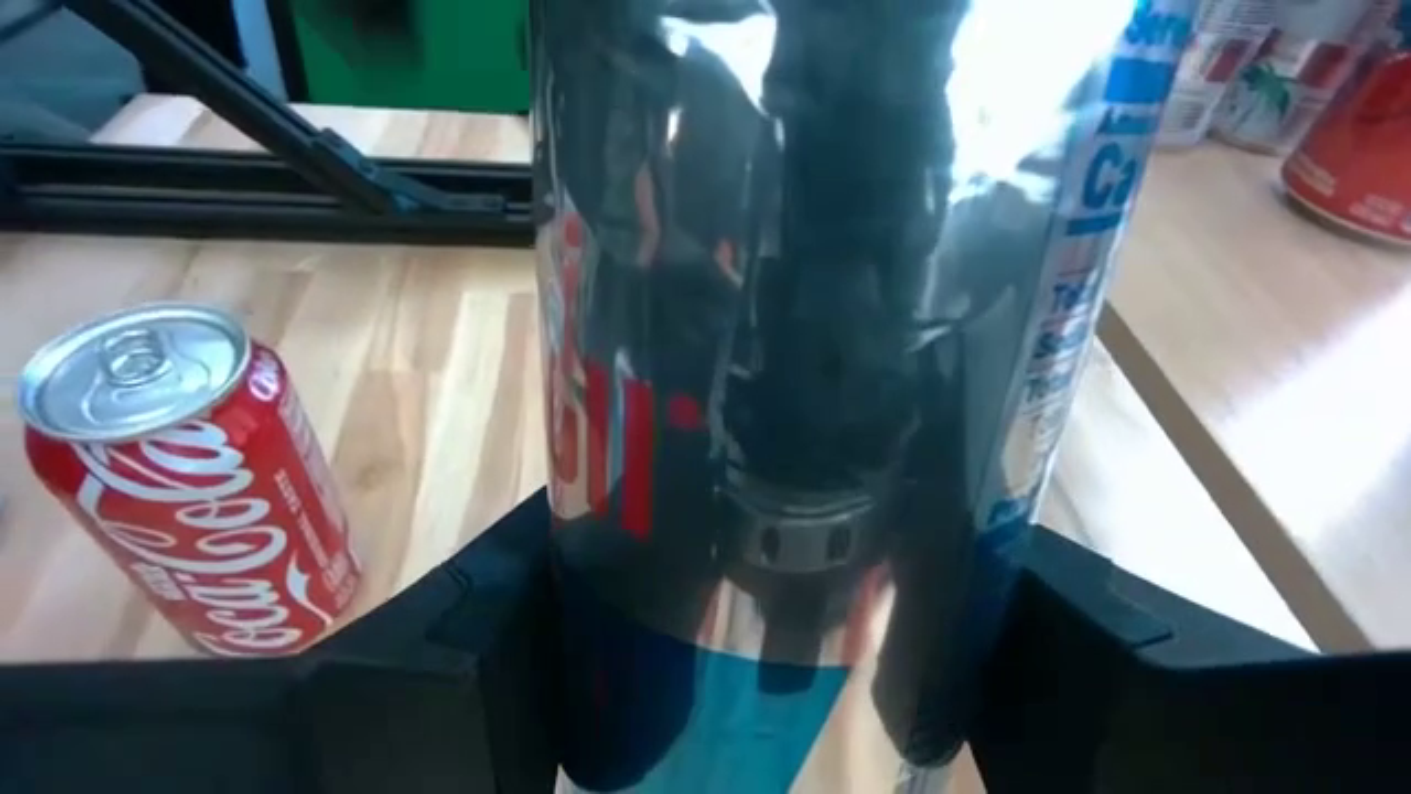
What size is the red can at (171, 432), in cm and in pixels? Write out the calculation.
Real size ≈ 12.5 cm
Endpoints: (77, 328), (336, 614)
Size in the image = √((336 − 77)² + (614 − 328)²) = 386 px
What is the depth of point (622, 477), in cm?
6.5
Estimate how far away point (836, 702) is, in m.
0.067
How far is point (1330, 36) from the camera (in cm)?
28.2
